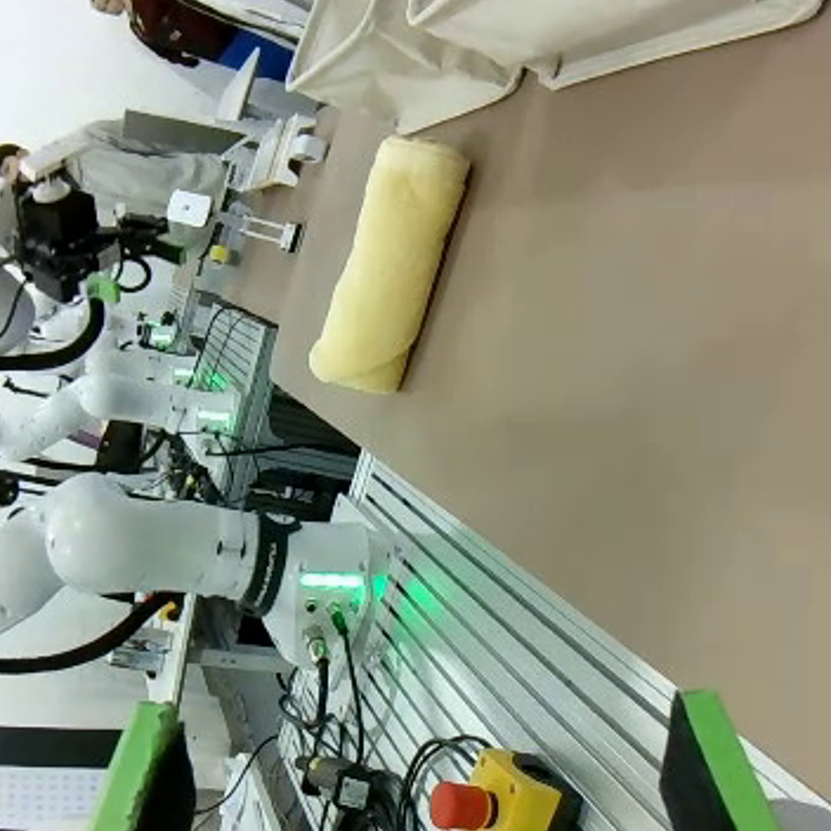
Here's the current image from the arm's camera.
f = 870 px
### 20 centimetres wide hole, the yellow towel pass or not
Yes.

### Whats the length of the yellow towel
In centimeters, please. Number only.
20.8

